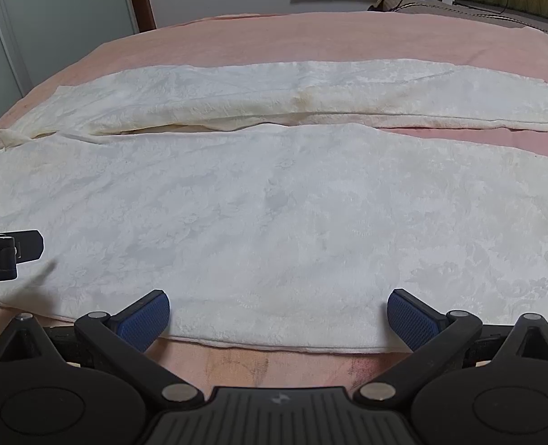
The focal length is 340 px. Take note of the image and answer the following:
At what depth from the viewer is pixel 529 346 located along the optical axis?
7.3 centimetres

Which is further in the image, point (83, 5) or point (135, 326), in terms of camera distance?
point (83, 5)

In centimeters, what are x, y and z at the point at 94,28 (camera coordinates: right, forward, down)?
(-73.2, 105.9, -77.6)

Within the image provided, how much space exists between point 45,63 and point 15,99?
19.8 cm

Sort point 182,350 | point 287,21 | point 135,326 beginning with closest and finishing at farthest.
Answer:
point 135,326
point 182,350
point 287,21

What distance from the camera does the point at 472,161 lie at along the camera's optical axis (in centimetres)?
22.0

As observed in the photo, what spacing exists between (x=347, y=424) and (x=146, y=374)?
4.3 centimetres

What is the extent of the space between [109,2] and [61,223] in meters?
1.396

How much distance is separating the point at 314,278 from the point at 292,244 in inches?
1.00

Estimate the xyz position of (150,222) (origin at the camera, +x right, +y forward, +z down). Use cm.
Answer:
(-8.2, 21.7, 0.0)

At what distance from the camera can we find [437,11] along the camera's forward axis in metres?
0.857

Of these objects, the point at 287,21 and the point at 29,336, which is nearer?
the point at 29,336

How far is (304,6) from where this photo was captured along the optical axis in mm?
1213

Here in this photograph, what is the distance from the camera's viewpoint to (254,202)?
0.723ft

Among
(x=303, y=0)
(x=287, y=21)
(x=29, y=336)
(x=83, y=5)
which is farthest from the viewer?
(x=303, y=0)

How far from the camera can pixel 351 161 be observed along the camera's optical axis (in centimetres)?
23.8

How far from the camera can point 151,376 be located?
0.209 feet

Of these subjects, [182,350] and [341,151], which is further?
[341,151]

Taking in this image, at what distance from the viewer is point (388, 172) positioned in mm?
227

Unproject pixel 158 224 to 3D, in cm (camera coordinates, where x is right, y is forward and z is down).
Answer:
(-7.6, 21.5, 0.1)

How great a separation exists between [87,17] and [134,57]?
2.851 ft

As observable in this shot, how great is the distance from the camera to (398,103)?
283mm

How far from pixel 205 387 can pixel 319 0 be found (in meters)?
1.457
